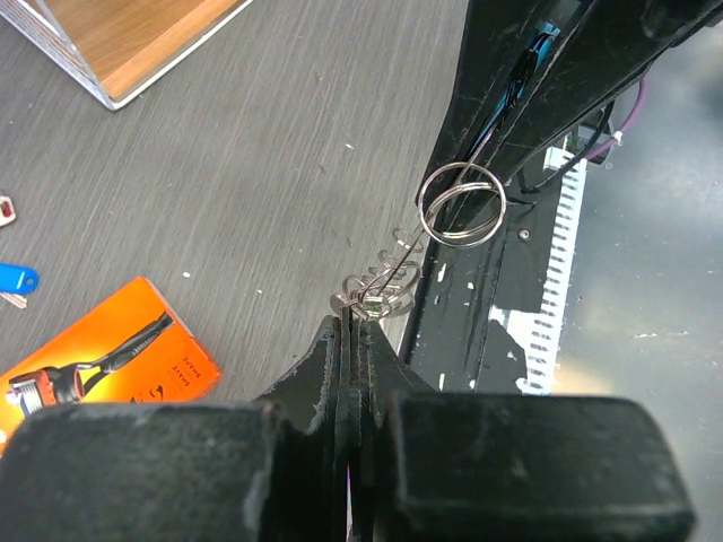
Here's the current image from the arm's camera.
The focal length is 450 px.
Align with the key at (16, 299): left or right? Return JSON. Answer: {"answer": "left"}
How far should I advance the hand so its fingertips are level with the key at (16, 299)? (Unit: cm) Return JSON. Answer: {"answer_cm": 12.4}
